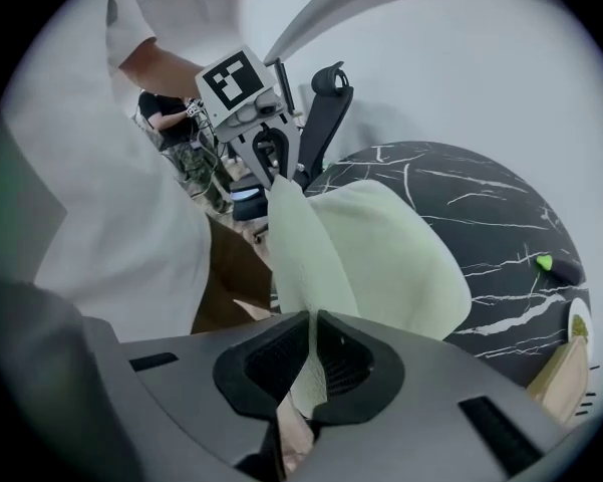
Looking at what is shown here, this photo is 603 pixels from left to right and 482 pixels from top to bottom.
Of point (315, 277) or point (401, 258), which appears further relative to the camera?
point (401, 258)

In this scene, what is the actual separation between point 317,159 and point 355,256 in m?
0.704

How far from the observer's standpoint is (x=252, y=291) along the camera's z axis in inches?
17.72

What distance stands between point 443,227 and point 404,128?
2.477 ft

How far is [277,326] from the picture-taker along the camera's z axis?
83 mm

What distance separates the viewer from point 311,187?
0.347 metres

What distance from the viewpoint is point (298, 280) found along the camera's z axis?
0.129m

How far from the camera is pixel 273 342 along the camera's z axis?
6.8cm

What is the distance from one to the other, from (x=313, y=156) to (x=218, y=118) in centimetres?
71.6

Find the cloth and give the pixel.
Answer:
[377,254]

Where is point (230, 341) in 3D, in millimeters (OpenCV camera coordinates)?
(-34, 47, 60)

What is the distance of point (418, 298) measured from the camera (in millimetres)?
150

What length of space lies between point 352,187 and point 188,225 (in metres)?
0.302

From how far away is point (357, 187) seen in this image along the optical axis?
0.287 m

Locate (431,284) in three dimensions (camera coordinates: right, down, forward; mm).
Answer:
(166, 57, 151)

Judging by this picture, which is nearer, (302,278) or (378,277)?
(302,278)

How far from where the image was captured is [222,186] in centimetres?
170.2

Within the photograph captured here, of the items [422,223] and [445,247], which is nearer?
[445,247]
